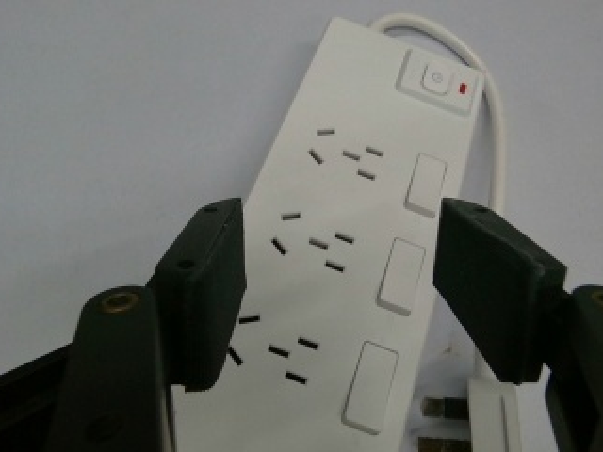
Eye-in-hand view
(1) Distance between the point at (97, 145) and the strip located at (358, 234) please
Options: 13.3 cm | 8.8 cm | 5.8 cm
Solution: 13.3 cm
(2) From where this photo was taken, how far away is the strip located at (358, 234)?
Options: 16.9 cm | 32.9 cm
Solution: 16.9 cm
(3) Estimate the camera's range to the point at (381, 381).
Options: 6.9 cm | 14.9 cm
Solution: 14.9 cm
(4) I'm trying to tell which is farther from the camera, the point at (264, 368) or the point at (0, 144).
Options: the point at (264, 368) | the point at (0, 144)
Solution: the point at (0, 144)
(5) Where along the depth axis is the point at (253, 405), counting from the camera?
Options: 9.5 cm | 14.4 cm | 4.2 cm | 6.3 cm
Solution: 14.4 cm
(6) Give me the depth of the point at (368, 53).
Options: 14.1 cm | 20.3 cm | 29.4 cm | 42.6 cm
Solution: 20.3 cm
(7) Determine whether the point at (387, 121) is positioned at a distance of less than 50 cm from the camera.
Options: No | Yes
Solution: Yes
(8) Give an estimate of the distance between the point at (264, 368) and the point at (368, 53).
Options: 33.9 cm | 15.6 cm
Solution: 15.6 cm
